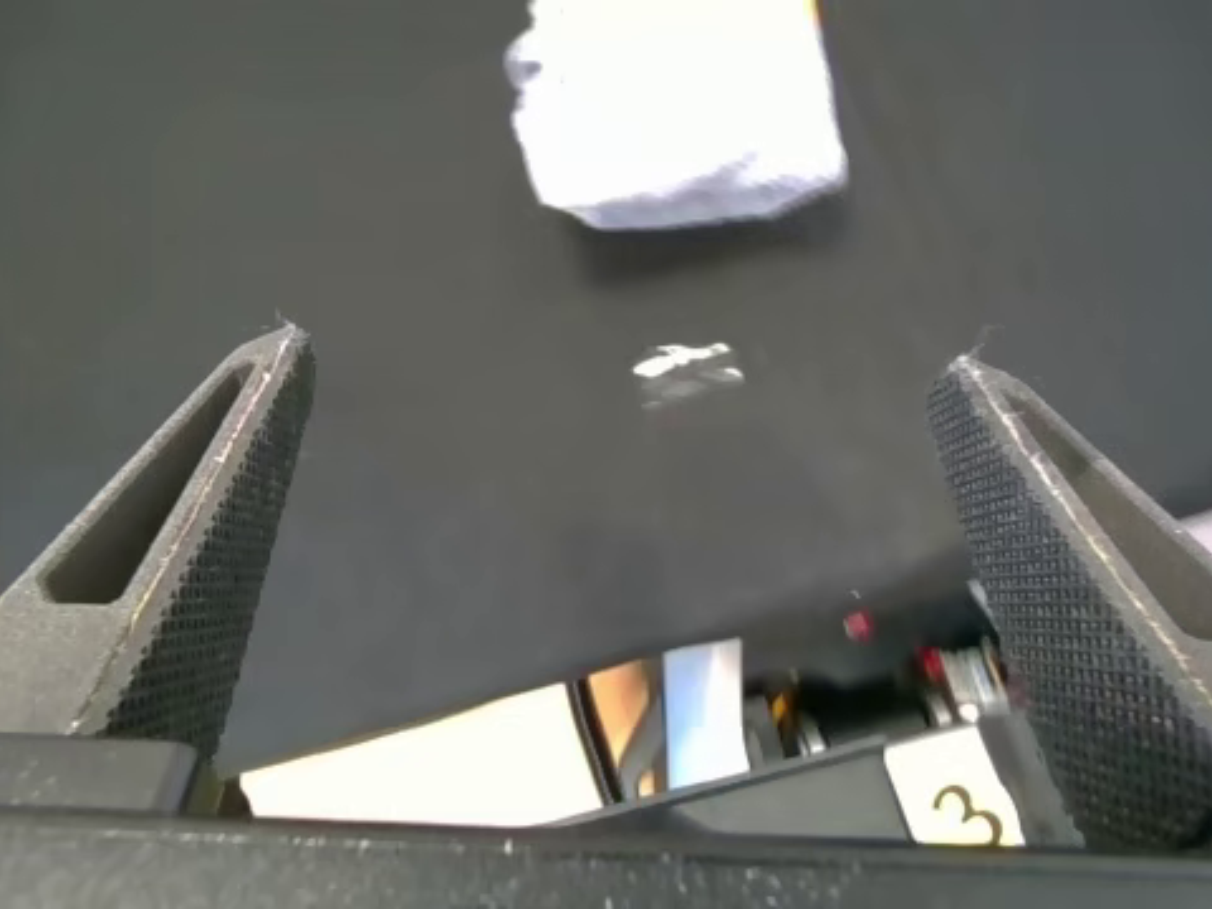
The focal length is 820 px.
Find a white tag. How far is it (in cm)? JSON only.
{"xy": [955, 799], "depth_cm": 37.9}
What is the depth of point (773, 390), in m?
0.50
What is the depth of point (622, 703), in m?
0.45
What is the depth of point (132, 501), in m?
0.09
